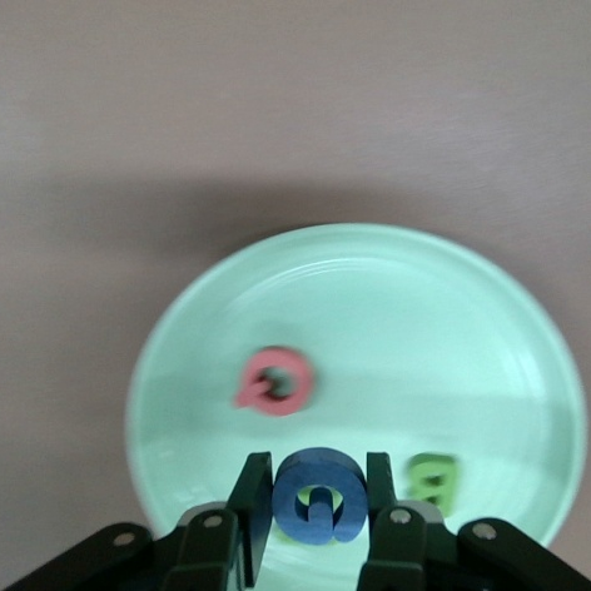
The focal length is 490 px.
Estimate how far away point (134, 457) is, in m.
0.216
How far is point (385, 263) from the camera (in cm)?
21.3
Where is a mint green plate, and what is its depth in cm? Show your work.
Pixel: (435, 353)
Opposite edges: (134, 377), (580, 387)
Apparent size = √((580 - 134)² + (387 - 377)²) = 446 px
True size ≈ 18.7 cm
Depth = focal length × true size / apparent size = 490 × 18.7 / 446 = 20.5 cm
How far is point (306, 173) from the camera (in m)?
0.211
